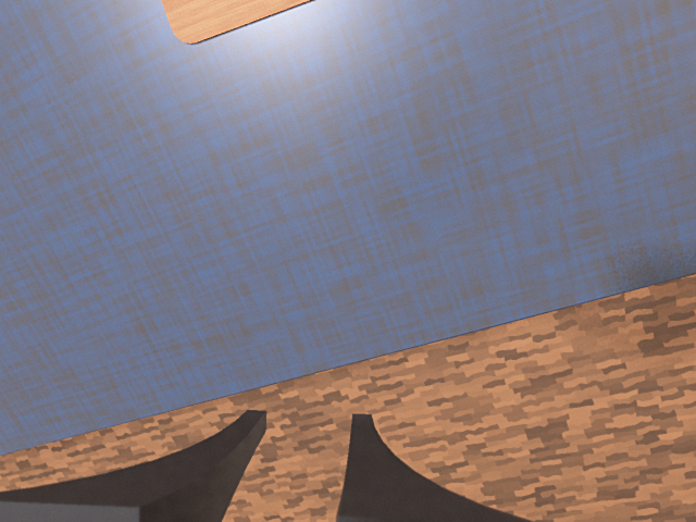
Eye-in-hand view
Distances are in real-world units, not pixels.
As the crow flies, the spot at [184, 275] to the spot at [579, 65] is 279 mm.
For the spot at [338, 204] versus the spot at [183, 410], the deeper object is the spot at [183, 410].
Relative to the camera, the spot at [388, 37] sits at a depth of 270 mm.
